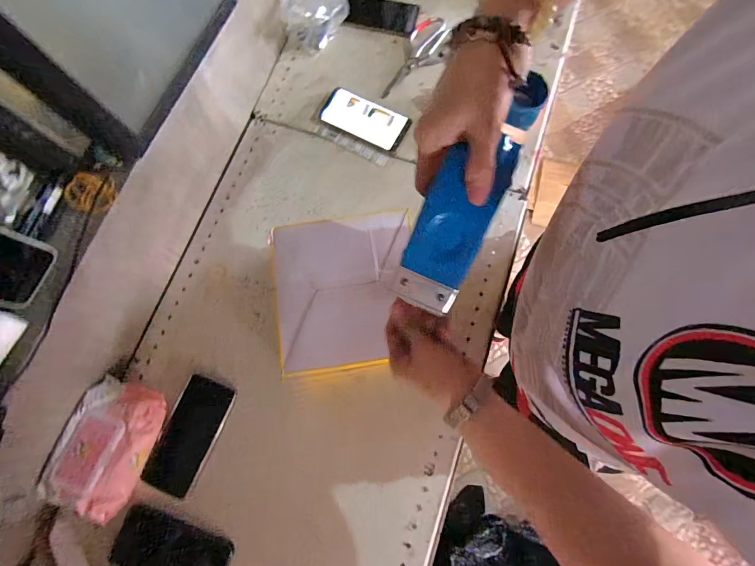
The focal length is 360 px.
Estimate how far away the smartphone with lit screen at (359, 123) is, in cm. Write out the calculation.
Endpoints: (325, 103), (403, 137)
Real span ≈ 15.7 cm
Span in pixels = sqrt((403 - 325)^2 + (137 - 103)^2) = 85 px
Distance = focal length * real span / span in pixels = 360 * 15.7 / 85 = 66.5 cm
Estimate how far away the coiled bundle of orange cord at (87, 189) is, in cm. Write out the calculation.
Endpoints: (63, 192), (117, 192)
Real span ≈ 6.9 cm
Span in pixels = 117 - 63 = 54 px
Distance = focal length * real span / span in pixels = 360 * 6.9 / 54 = 46.0 cm
